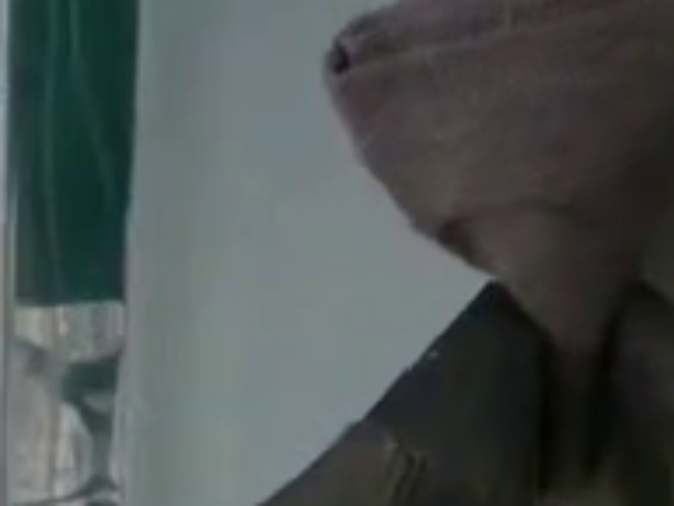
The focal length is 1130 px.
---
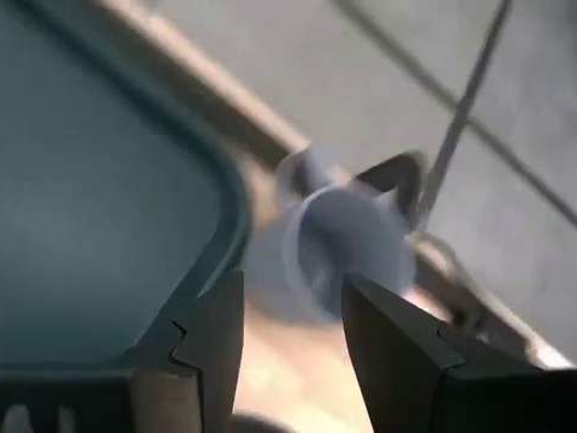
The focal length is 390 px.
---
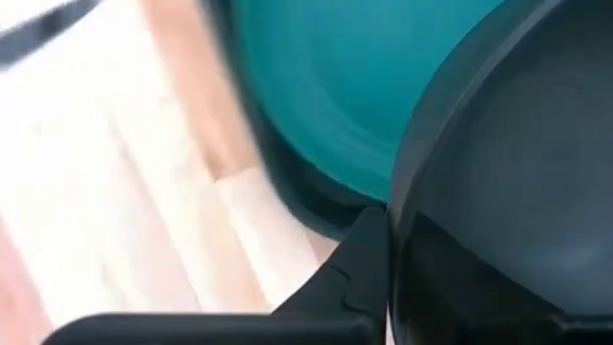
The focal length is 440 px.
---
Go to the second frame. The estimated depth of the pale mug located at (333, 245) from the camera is 28.6 cm.
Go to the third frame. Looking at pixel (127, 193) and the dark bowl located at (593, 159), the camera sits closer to the dark bowl located at (593, 159).
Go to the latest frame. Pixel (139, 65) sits 30.3 cm from the camera.
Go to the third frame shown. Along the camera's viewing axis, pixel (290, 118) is 27.6 cm out.
